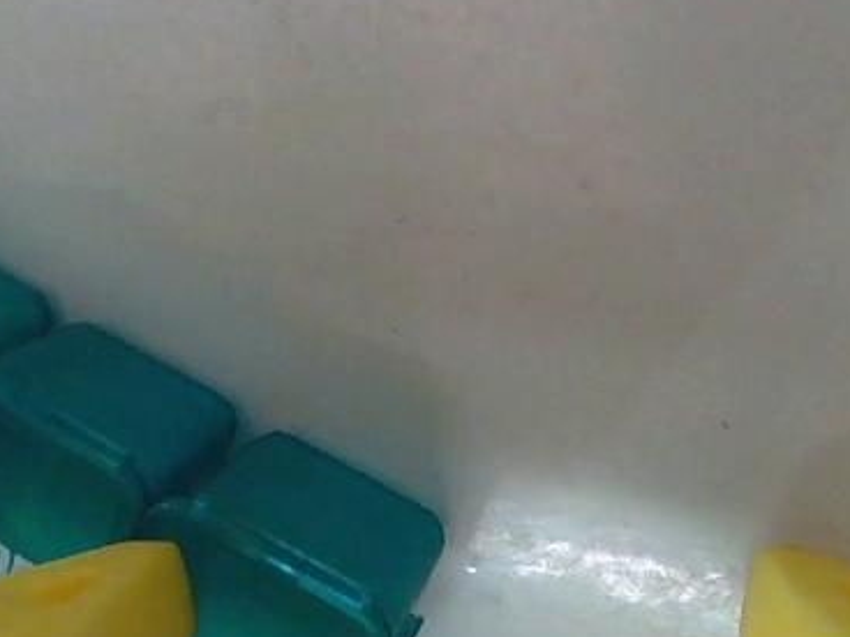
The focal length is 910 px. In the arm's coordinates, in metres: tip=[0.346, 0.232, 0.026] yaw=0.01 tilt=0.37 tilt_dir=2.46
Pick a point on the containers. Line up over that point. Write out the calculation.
Containers: at (68, 474)
Spot straight below the gripper: (493, 531)
Offset right in the picture ≈ -0.040 m
Offset up in the picture ≈ 0.011 m
Picture right, in the arm's axes = (cos(yaw), sin(yaw)) = (cos(0.01), sin(0.01)) = (1.000, 0.010)
Picture up, in the arm's axes = (-sin(yaw), cos(yaw)) = (-0.010, 1.000)
Move = offset right * picture right + offset up * picture up = -0.040 * (1.000, 0.010) + 0.011 * (-0.010, 1.000) = (-0.040, 0.011) m
New position = tip + move = (0.346, 0.232) + (-0.040, 0.011) = (0.306, 0.243) m
Length of the move = sqrt((-0.040)^2 + 0.011^2) = 0.041 m
Lined up before moving (within 0.02 m)? 0.041 >= 0.02, so no
